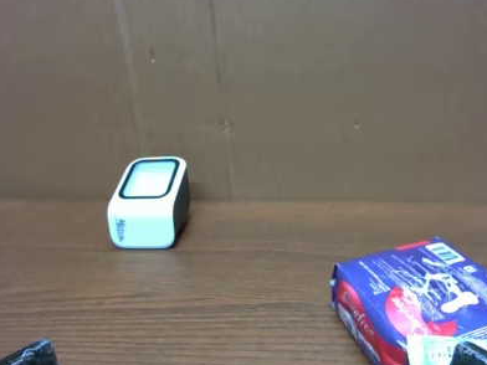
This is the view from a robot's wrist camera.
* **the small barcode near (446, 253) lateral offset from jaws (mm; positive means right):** 170
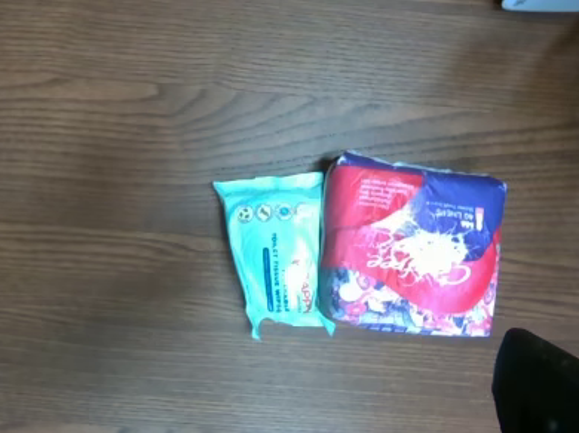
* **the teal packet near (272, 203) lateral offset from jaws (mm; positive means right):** 30
